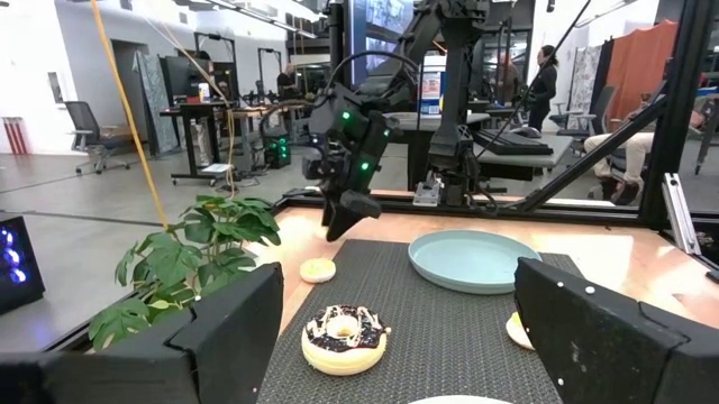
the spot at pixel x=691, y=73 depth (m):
0.606
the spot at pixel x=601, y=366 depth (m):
0.071
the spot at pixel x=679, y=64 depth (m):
0.613
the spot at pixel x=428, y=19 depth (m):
0.583
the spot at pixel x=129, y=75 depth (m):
4.710
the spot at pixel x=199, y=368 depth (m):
0.062
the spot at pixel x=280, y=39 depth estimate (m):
5.080
